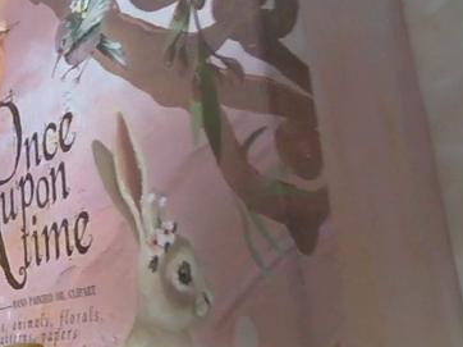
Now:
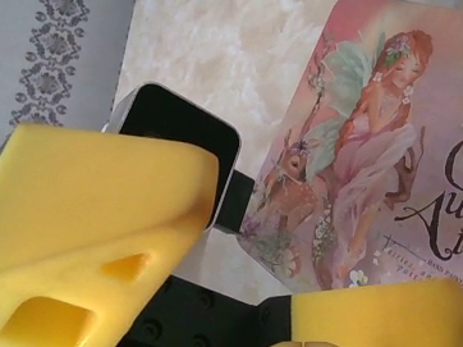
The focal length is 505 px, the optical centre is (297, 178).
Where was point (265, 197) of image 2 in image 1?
out of view
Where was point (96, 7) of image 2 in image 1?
out of view
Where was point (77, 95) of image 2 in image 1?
out of view
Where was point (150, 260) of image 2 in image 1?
moved
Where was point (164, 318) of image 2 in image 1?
out of view
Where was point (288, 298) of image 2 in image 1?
moved
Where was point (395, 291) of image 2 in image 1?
moved
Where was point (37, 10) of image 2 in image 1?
out of view
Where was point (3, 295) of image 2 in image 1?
out of view
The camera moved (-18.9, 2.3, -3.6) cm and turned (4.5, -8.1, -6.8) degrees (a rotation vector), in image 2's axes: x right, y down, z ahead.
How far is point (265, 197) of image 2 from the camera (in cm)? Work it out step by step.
Match in image 1: out of view, so can't triangulate
Estimated depth ~ 32.7 cm
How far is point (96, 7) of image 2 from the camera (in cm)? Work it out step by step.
Match in image 1: out of view, so can't triangulate
Estimated depth ~ 76.2 cm
